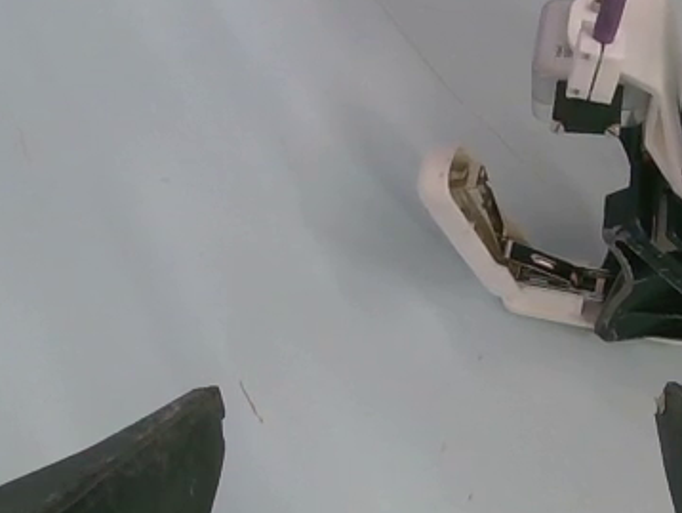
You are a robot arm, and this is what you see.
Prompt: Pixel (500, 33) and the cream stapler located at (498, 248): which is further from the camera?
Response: Pixel (500, 33)

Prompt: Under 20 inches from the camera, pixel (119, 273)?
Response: Yes

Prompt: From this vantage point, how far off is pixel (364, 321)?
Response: 15.6 inches

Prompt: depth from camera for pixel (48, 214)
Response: 17.4 inches

